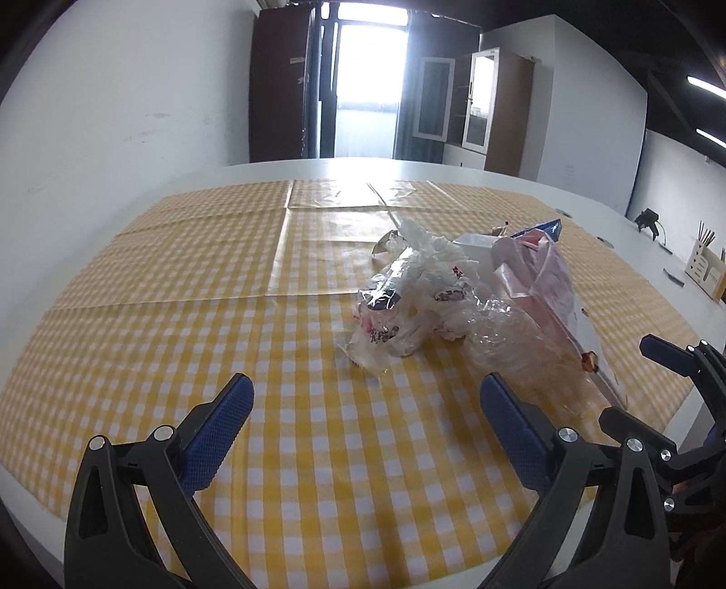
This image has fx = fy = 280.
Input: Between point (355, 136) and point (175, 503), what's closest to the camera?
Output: point (175, 503)
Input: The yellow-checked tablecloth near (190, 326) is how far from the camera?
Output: ~23.5 cm
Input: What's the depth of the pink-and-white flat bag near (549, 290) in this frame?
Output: ~14.2 cm
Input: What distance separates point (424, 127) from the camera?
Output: ~279.4 cm
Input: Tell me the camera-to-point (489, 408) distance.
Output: ~10.2 cm
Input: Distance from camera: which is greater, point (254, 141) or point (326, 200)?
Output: point (254, 141)
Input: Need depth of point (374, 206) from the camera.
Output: ~52.5 cm
